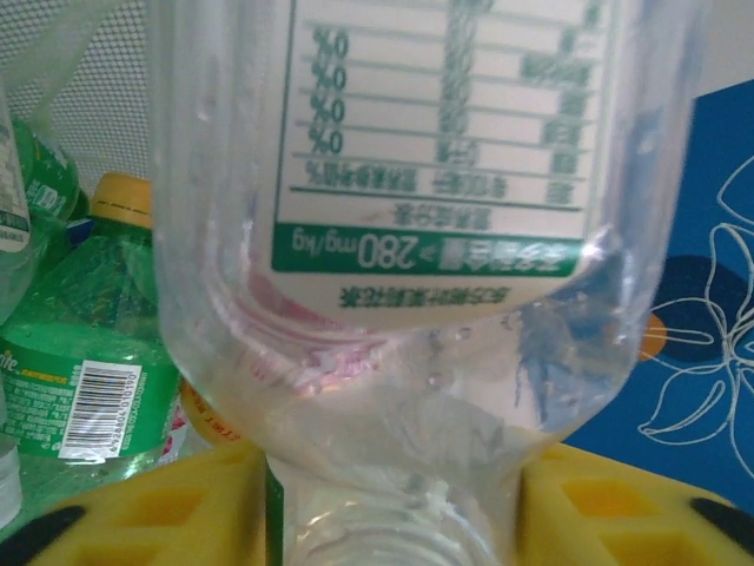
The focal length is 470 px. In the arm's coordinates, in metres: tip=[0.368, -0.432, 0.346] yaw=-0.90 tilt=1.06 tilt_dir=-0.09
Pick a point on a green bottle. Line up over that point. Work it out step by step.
Green bottle: at (83, 343)
Going straight down, the gripper lands at: (150, 432)
Error right in the image ≈ -0.025 m
Error up in the image ≈ 0.029 m
Image right, in the arm's axes = (cos(yaw), sin(yaw)) = (cos(-0.90), sin(-0.90)) = (0.622, -0.783)
Image up, in the arm's axes = (-sin(yaw), cos(yaw)) = (0.783, 0.622)
Move = error right × image right + error up × image up = -0.025 × (0.622, -0.783) + 0.029 × (0.783, 0.622) = (0.007, 0.038) m
New position = tip + move = (0.368, -0.432) + (0.007, 0.038) = (0.375, -0.394) m
Length of the move = √(0.007² + 0.038²) = 0.039 m
Already lined up (within 0.02 m)? 0.039 ≥ 0.02, so no
